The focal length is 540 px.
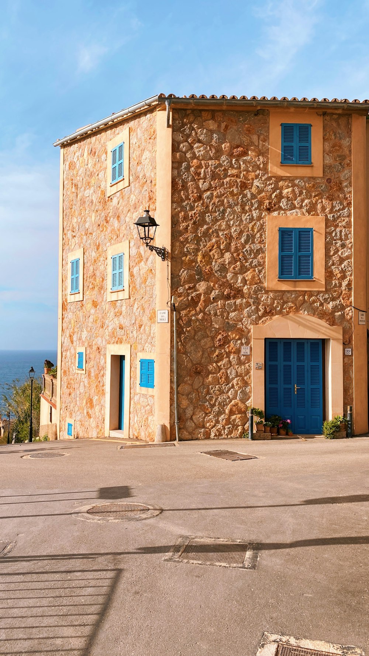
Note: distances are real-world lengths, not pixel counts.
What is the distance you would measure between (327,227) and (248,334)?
339 cm

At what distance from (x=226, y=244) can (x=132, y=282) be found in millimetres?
2995

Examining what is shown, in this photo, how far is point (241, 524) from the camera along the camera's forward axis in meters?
6.09

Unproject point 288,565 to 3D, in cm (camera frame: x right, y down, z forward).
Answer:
(94, 215, 491)

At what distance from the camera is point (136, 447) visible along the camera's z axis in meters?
12.9

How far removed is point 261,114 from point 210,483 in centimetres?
962

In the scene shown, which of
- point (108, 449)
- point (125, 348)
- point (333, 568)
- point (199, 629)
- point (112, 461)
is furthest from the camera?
point (125, 348)

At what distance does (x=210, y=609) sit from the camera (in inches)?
162

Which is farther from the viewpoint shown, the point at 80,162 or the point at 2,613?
the point at 80,162

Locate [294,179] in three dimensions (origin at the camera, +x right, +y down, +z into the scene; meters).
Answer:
(2.78, -3.77, 13.77)

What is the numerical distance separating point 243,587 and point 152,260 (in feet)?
34.2

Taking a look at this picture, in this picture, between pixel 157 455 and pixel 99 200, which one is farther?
pixel 99 200

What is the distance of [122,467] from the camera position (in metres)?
10.1

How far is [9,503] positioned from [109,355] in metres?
9.12

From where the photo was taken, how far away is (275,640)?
366 cm

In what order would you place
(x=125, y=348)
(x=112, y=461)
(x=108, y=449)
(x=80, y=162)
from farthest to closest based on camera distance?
(x=80, y=162), (x=125, y=348), (x=108, y=449), (x=112, y=461)

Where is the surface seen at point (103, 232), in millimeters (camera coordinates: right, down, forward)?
(-2518, -2977, 16906)

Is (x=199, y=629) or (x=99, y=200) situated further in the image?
(x=99, y=200)

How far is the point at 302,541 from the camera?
5.52 m

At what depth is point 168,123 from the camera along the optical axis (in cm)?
1360

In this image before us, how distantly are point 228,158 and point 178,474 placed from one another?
8.29 meters

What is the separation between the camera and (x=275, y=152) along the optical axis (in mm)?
13758

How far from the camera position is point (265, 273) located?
44.9 ft
